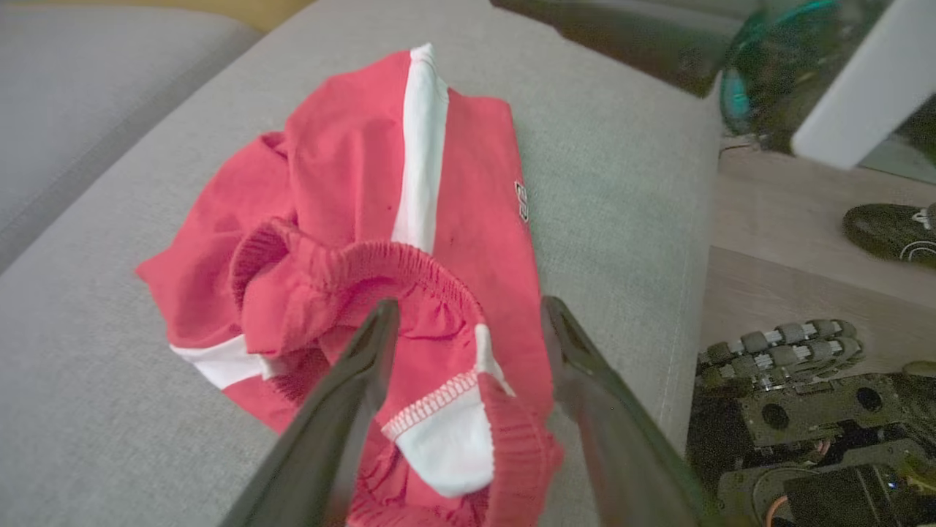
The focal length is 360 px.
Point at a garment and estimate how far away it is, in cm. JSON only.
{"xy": [381, 182], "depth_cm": 19.3}
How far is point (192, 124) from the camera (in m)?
0.317
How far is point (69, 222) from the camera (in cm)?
27.1
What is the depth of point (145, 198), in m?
0.269
